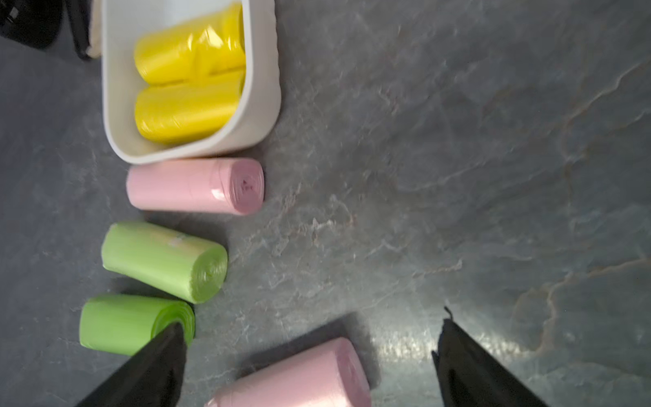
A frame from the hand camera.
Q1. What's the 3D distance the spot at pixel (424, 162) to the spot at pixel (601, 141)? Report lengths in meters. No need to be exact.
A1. 0.10 m

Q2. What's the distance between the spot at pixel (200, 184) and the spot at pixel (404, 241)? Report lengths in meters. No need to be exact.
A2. 0.16 m

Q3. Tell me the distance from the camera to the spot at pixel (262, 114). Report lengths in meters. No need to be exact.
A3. 0.21 m

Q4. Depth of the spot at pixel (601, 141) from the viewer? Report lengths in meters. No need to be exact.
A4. 0.18 m

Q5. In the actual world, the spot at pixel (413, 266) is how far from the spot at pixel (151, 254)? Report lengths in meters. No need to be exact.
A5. 0.23 m

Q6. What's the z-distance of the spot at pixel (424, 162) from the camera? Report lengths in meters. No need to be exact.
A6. 0.21 m

